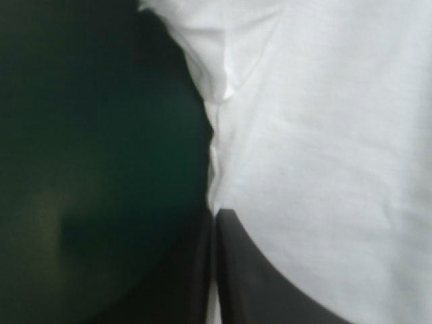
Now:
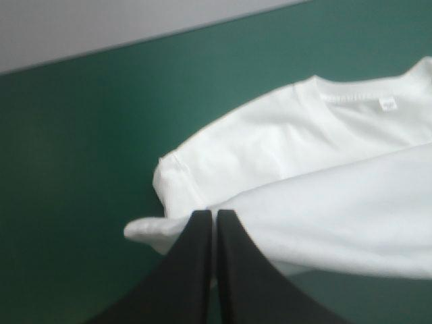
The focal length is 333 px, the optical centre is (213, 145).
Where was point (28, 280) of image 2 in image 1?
out of view
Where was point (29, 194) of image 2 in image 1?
out of view
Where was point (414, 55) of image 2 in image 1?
out of view
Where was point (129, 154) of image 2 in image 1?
out of view
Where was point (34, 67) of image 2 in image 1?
out of view
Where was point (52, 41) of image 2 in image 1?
out of view
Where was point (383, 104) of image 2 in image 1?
out of view
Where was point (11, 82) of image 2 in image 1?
out of view
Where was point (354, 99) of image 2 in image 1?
out of view
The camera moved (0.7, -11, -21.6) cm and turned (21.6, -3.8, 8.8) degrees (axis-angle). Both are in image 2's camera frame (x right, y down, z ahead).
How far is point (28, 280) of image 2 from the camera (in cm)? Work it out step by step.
Match in image 1: out of view, so can't triangulate
Estimated depth ≈ 33.4 cm
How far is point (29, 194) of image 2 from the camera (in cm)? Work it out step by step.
Match in image 1: out of view, so can't triangulate
Estimated depth ≈ 36.2 cm
